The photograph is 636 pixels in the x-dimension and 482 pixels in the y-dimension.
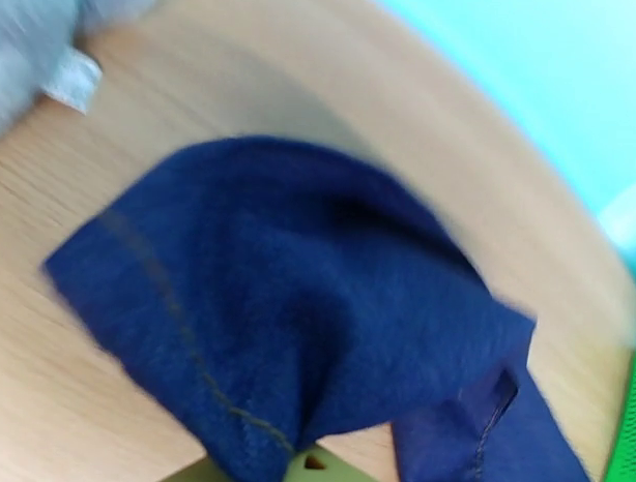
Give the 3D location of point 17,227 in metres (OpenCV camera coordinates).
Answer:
(-0.134, -0.007, 0.160)

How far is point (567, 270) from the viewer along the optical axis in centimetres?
33.7

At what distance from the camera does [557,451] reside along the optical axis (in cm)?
29.5

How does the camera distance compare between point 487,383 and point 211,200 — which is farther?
point 487,383

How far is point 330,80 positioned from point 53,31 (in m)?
0.165

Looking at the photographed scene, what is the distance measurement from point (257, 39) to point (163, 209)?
12.1 cm

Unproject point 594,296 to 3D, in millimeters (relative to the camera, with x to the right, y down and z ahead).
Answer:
(276, 53, 358)

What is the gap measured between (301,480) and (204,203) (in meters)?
0.151

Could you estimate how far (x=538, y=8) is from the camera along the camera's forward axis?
271 mm

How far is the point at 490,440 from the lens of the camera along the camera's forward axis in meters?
0.257

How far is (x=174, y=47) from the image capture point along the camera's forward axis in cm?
21.2

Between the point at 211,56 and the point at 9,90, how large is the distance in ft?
0.385

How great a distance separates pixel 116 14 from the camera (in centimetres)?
17.6

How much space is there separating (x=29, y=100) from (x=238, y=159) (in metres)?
0.109

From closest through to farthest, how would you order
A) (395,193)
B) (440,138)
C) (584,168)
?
(395,193)
(440,138)
(584,168)

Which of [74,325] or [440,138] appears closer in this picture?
[74,325]

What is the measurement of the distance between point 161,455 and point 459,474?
18.7 cm

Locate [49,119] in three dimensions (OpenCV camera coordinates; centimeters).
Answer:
(-12.9, -6.0, 17.4)

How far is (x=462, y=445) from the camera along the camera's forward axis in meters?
0.243

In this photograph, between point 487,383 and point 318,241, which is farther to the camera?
point 487,383

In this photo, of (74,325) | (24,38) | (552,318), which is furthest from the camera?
(552,318)

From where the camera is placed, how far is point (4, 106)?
0.136 m

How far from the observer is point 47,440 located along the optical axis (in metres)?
0.146
